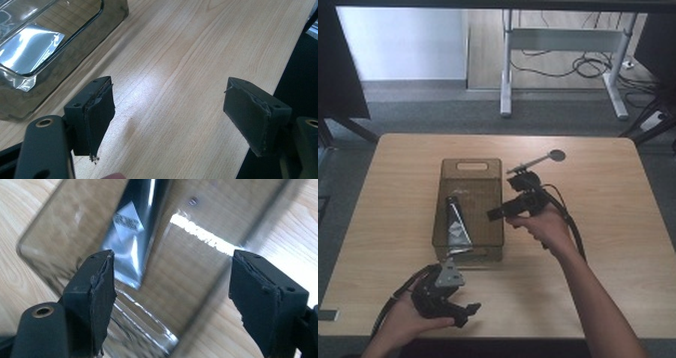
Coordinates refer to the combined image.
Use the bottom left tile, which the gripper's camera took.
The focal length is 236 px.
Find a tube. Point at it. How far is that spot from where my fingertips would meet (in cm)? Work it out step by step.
Where the fingertips would meet: pixel (170, 267), depth ≈ 11.2 cm
Tube: pixel (142, 216), depth ≈ 21.9 cm
Forward = object depth − fingertip depth = 21.9 − 11.2 = 10.7 cm
Right of the fingertips ≈ -1.8 cm
Down from the fingertips ≈ -4.1 cm
Distance = √(forward² + right² + down²) = √(10.7² + (-1.8)² + (-4.1)²) = 11.6 cm
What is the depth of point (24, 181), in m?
0.342
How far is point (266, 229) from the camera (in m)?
0.200
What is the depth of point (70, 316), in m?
0.070
